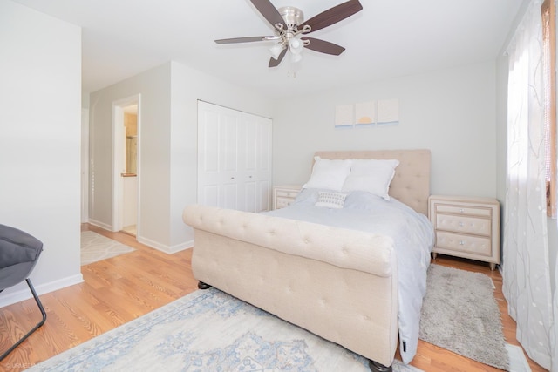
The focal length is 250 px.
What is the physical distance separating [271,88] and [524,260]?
3.61 meters

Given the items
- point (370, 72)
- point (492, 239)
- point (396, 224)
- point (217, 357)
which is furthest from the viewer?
point (370, 72)

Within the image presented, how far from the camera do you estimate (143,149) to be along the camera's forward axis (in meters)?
3.41

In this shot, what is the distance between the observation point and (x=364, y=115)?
368cm

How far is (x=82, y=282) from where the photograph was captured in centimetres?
235

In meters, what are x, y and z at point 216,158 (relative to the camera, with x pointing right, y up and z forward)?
(-0.90, 0.40, 3.63)

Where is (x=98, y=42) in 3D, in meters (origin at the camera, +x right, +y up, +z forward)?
(-1.88, 1.50, 2.62)

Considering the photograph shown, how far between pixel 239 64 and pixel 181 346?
296cm

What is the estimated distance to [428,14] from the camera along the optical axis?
6.72 feet

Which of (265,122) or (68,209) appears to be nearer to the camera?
(68,209)

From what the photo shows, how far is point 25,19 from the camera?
2.02 meters

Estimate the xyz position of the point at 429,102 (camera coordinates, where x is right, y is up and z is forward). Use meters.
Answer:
(1.94, 1.08, 3.24)

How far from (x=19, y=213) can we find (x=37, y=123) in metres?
0.75

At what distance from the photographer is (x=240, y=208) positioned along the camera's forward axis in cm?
410

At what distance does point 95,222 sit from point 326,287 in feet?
15.5

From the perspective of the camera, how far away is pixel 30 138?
6.75ft

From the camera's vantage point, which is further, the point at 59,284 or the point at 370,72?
the point at 370,72

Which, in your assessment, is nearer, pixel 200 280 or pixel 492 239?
pixel 200 280

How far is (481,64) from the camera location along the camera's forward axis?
2.93 metres

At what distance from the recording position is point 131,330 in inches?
64.7

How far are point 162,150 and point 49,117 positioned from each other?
3.70ft

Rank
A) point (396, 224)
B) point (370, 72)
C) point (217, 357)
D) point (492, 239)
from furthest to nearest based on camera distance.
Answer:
point (370, 72), point (492, 239), point (396, 224), point (217, 357)

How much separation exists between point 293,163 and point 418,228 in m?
2.51
